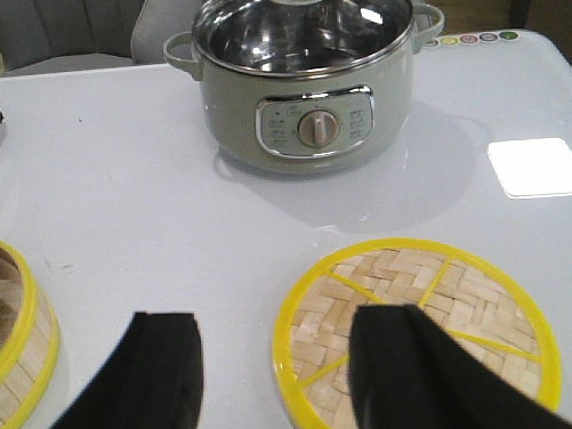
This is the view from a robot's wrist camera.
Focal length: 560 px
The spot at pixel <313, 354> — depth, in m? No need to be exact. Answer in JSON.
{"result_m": 0.45}
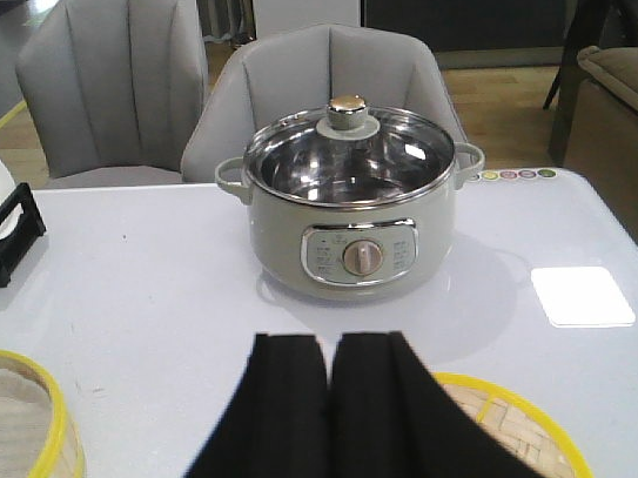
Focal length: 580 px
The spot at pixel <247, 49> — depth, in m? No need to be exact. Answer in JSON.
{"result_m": 1.00}
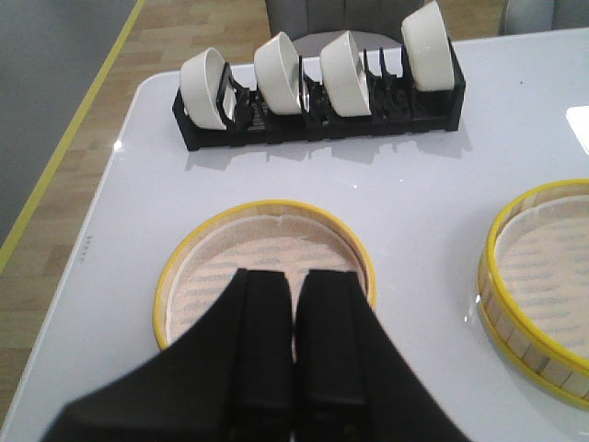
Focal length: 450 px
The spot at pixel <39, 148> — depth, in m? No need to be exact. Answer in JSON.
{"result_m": 1.97}
